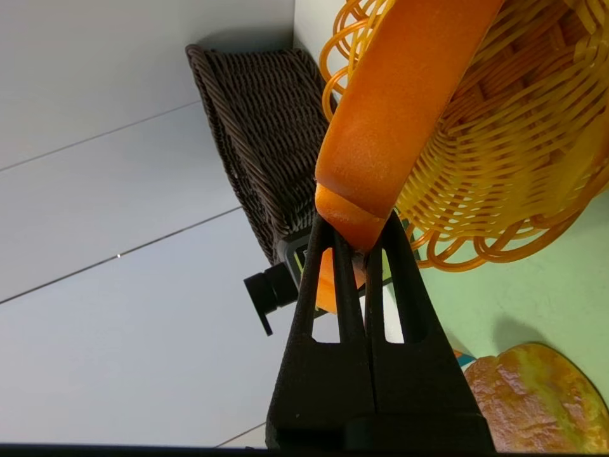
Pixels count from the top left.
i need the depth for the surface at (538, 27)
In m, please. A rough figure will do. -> approximately 0.13 m
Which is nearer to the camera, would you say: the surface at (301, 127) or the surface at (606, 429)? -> the surface at (606, 429)
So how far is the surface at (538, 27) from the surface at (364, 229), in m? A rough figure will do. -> approximately 0.09 m
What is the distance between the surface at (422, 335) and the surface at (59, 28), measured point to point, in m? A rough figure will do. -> approximately 0.35 m
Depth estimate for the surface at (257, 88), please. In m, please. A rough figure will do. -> approximately 0.36 m
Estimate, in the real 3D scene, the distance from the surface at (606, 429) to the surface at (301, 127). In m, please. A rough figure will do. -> approximately 0.29 m
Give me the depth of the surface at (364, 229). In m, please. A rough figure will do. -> approximately 0.11 m
